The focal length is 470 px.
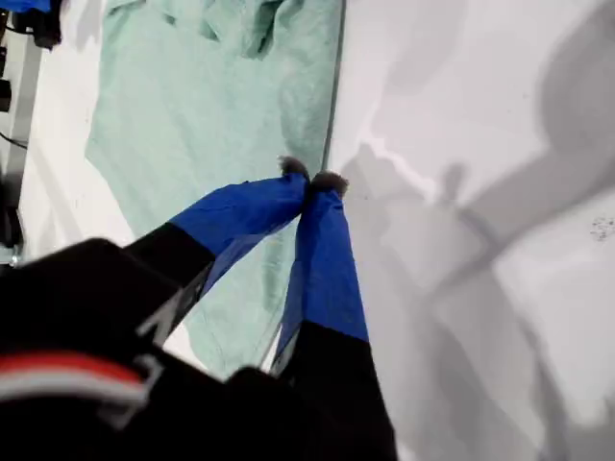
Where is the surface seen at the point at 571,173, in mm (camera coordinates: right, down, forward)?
(84, -18, 151)

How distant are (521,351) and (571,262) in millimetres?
35

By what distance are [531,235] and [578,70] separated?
0.177 feet

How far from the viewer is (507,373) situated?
0.546 ft

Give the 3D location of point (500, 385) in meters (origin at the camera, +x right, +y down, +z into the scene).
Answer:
(0.069, 0.055, 0.168)

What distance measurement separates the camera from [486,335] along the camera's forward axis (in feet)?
0.56

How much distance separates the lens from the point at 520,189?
0.16m

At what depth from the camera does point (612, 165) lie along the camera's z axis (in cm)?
14.2

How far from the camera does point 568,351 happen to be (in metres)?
0.15

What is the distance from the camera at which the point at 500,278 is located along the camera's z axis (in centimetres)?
16.8

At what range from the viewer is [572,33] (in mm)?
150

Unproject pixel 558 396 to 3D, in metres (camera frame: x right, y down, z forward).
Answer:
(0.083, 0.054, 0.155)

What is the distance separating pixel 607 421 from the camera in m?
0.14

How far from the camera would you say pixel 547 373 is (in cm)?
15.7
